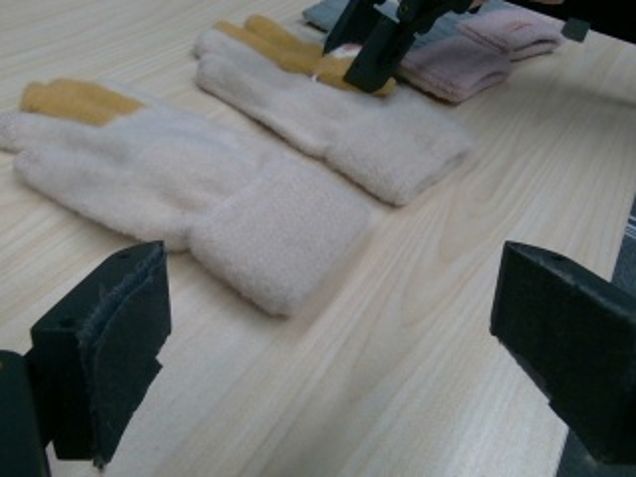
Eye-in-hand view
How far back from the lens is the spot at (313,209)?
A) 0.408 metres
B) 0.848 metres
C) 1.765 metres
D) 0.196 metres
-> D
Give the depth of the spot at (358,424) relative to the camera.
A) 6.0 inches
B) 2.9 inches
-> A
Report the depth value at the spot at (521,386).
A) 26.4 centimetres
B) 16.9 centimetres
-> B
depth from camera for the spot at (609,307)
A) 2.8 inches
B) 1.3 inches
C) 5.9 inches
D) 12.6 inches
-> A
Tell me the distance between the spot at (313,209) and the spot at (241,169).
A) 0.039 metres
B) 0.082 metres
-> A
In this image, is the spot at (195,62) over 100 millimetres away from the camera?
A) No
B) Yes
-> B
